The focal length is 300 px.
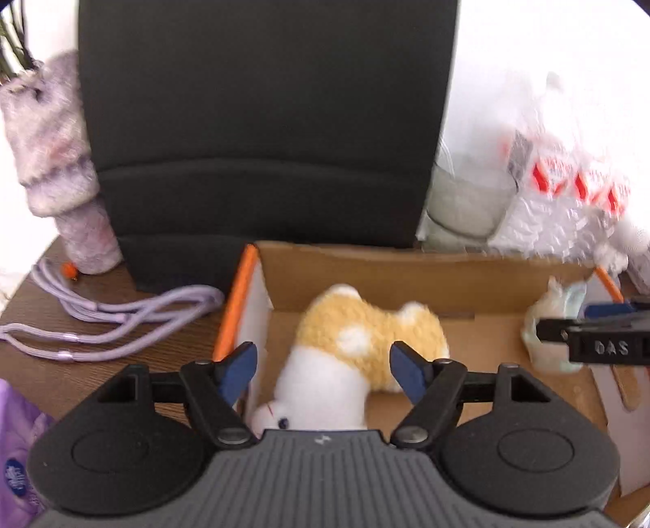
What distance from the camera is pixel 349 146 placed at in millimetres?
170

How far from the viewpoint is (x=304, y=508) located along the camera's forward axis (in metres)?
0.038

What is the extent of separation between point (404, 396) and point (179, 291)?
181mm

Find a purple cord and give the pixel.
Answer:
(101, 317)

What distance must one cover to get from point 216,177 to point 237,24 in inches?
4.06

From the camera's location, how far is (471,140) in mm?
262

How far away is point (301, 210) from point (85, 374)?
0.758 feet

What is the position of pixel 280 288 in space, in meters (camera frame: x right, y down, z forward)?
(-0.033, 0.018, 0.227)

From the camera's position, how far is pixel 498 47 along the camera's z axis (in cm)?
19.1

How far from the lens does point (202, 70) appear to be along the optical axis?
0.142 meters

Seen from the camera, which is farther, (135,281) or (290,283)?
(135,281)

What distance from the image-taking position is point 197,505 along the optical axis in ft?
0.118

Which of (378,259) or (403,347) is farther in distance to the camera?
(378,259)

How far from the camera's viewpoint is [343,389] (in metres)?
0.159

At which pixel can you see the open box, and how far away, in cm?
(427, 280), 22.2 cm

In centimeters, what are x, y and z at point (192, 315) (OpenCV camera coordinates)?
(-10.8, 4.2, 23.0)

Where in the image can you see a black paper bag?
(264, 121)

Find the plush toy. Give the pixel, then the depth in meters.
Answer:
(358, 345), 0.173 meters

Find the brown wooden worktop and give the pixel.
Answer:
[121,341]

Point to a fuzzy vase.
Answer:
(53,162)

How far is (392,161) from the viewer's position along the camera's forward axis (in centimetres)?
17.3

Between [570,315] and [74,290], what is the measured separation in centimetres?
49.0

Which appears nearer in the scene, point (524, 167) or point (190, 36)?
point (190, 36)
